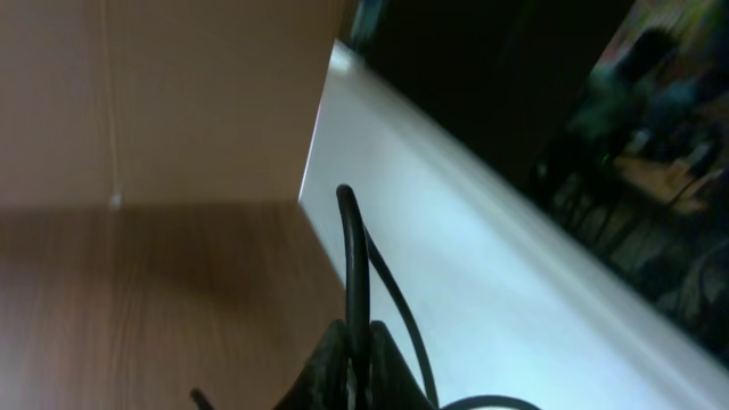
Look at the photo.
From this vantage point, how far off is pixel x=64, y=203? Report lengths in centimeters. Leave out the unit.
73.2
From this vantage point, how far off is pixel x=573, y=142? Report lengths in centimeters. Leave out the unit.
251.2
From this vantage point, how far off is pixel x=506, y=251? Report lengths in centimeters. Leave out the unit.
45.0
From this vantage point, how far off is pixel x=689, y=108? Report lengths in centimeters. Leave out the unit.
232.4
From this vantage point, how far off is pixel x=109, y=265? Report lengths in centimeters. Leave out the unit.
67.0
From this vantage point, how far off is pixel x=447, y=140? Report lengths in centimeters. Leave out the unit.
58.4
